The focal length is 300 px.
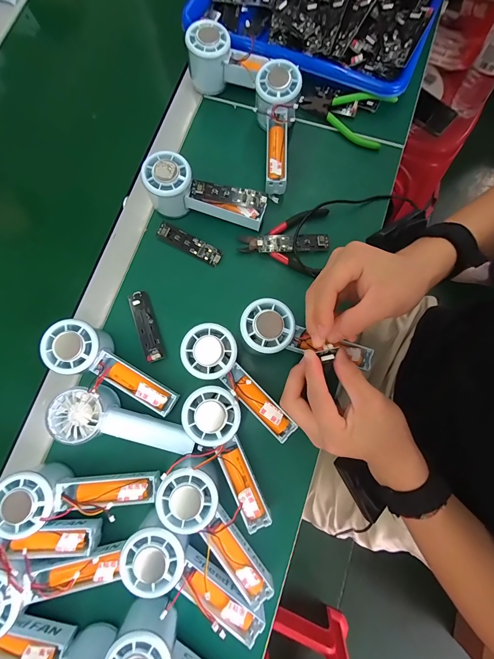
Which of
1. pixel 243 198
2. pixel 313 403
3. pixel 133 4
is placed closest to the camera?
pixel 313 403

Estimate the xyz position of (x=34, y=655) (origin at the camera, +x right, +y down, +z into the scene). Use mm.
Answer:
(-201, 310, 285)

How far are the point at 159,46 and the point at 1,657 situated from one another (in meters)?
1.233

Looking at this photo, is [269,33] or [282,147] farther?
[269,33]

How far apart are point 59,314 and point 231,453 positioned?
3.666 feet

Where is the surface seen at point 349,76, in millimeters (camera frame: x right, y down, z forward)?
(138, -341, 405)

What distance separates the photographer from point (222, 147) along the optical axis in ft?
1.583

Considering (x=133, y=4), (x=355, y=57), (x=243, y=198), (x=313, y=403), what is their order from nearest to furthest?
(x=313, y=403), (x=243, y=198), (x=355, y=57), (x=133, y=4)

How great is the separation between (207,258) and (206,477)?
25.6 centimetres

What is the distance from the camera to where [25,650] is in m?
0.288

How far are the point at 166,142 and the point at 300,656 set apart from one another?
1.577 m

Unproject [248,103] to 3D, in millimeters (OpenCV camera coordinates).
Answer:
(3, -324, 432)

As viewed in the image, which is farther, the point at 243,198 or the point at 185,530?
the point at 243,198

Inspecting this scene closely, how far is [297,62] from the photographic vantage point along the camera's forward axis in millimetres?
406

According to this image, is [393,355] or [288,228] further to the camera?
[393,355]

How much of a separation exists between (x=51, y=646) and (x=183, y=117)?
66.9 cm

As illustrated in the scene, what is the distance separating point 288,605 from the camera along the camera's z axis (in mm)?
937

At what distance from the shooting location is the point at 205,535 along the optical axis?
0.971ft

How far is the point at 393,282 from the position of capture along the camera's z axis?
0.259 m

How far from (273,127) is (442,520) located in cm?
49.5

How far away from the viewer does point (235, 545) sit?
293mm

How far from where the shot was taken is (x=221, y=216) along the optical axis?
0.388 meters

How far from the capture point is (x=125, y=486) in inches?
12.23
